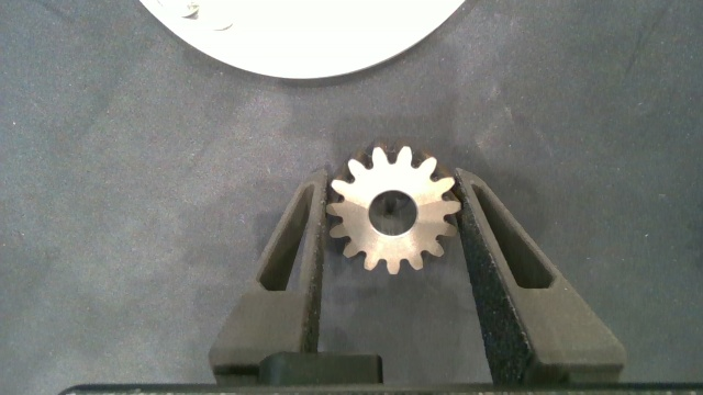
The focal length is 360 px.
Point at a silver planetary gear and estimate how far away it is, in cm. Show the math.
Position in the image: (403, 180)
Edges: (384, 259), (403, 147)
Size in the image = √((403 − 384)² + (259 − 147)²) = 114 px
Actual size ≈ 3.8 cm
Distance = focal length × actual size ÷ size in the image = 360 × 3.8 ÷ 114 = 12.0 cm
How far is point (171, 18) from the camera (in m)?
0.115
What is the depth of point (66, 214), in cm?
14.7
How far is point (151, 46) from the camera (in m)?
0.124
